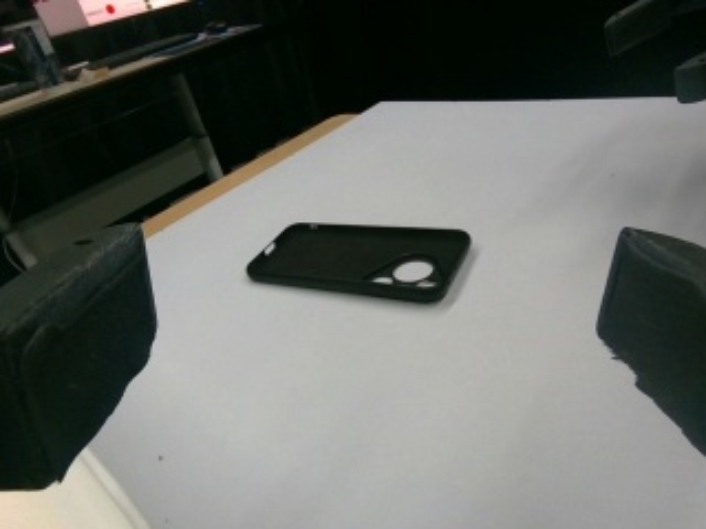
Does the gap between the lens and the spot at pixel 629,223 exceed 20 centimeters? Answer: Yes
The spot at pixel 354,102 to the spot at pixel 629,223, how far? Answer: Approx. 140.2 centimeters
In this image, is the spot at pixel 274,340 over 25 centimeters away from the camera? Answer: Yes
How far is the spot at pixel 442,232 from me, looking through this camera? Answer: Approx. 37.2 centimeters
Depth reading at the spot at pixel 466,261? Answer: Approx. 34.9 centimeters
